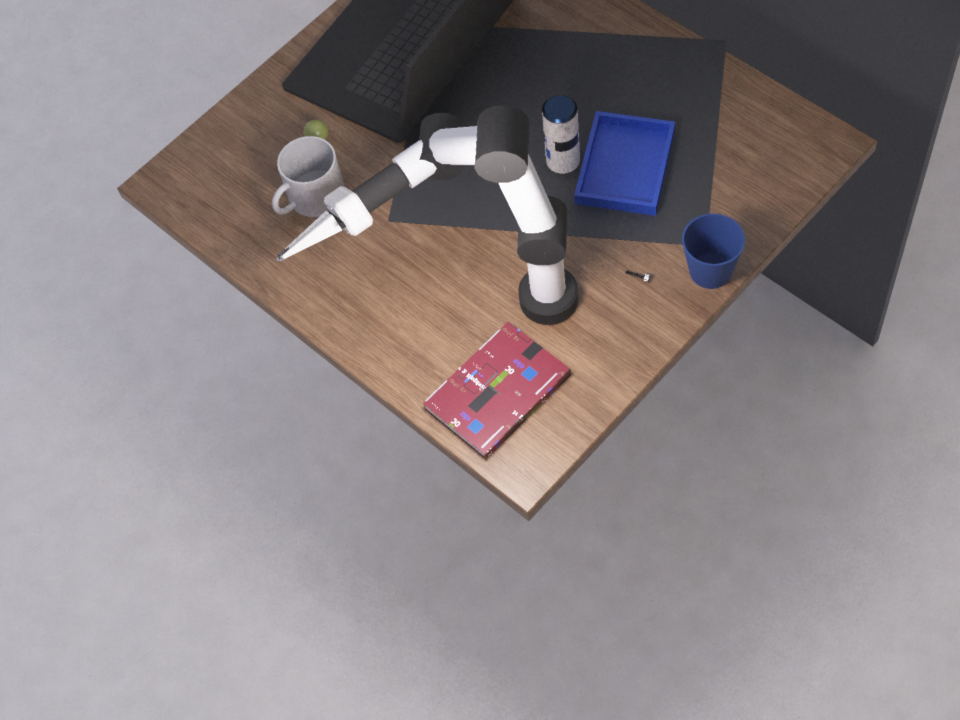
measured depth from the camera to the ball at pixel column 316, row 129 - 8 ft
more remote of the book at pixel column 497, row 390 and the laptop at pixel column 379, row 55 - the laptop
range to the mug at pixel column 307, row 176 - 8 ft
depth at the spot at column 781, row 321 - 10 ft
